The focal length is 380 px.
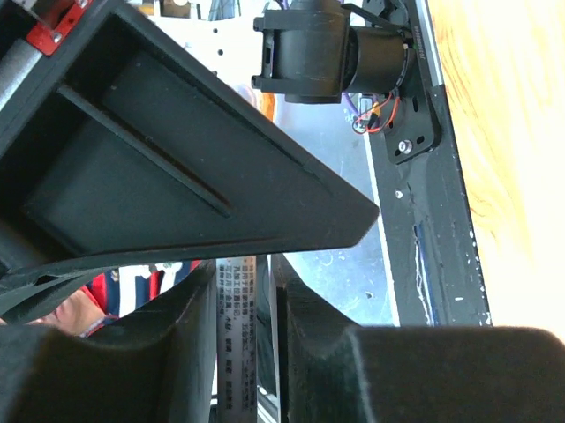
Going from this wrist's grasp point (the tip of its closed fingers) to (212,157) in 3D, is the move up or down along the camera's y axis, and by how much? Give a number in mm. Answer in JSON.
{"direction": "up", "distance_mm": 32}

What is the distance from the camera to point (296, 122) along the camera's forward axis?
66.4cm

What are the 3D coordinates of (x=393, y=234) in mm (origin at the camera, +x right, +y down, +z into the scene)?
(120, 25, 419)

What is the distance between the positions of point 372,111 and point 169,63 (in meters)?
0.38

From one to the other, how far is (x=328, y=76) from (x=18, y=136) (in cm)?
28.1

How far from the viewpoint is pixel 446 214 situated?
1.144 ft

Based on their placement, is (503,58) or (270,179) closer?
(270,179)

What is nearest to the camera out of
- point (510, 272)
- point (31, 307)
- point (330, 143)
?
point (31, 307)

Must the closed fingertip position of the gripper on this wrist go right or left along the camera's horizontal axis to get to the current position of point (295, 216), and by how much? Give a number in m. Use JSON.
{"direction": "right", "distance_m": 0.017}

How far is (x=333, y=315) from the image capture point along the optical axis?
0.275ft

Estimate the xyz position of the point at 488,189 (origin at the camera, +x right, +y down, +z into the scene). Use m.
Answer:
(0.162, -0.018, 0.306)

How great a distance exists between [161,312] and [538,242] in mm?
276

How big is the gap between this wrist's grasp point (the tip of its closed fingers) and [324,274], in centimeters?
45.2

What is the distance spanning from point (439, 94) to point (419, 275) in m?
0.17

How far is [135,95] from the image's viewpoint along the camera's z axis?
0.305 feet

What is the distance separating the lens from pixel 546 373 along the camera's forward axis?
0.03 metres

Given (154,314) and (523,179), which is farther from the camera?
(523,179)

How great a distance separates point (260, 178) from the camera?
0.10 meters

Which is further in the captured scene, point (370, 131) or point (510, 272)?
point (370, 131)

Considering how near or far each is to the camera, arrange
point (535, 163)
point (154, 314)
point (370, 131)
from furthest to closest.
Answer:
1. point (370, 131)
2. point (535, 163)
3. point (154, 314)

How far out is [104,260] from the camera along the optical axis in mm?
88

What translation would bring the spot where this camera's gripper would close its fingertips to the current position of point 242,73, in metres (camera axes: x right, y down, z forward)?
(-0.021, -0.139, 0.179)

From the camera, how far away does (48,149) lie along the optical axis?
0.288 ft

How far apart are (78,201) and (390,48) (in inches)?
13.33

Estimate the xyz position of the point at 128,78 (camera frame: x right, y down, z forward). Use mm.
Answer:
(-39, -34, 93)

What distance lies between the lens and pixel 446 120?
34.2 centimetres
